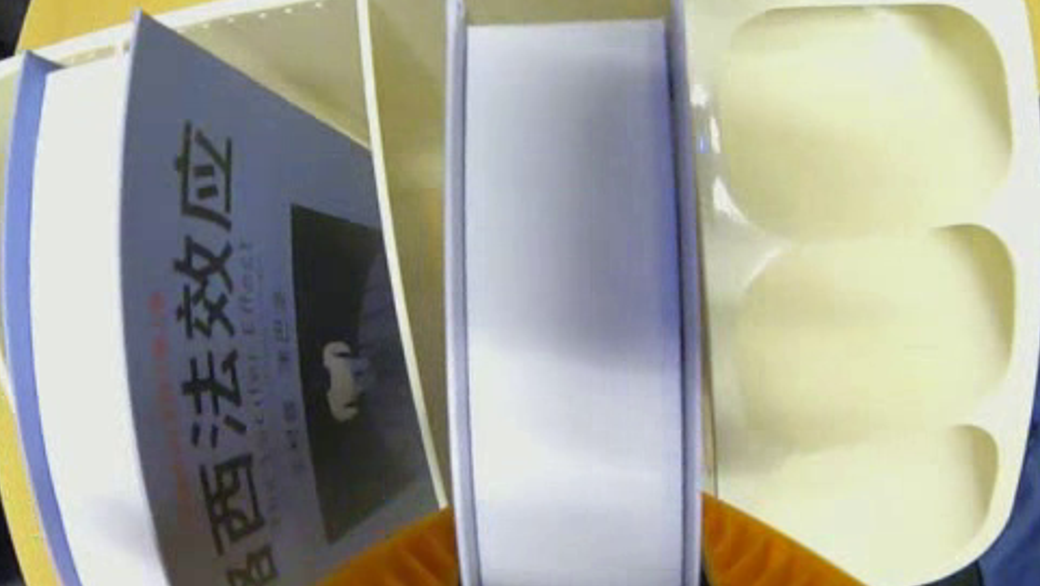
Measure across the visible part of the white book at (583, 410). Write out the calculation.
Physical size ≈ 3.7 cm
Edges: (450, 414), (696, 407)
Apparent size = √((696 − 450)² + (414 − 407)²) = 246 px
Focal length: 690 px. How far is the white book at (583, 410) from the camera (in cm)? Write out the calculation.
Distance = focal length × physical size ÷ apparent size = 690 × 3.7 ÷ 246 = 10.4 cm
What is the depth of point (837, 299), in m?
0.15
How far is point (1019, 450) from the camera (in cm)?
15.1
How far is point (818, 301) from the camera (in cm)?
15.0
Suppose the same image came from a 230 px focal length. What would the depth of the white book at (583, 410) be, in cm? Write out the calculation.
Distance = focal length × physical size ÷ apparent size = 230 × 3.7 ÷ 246 = 3.5 cm
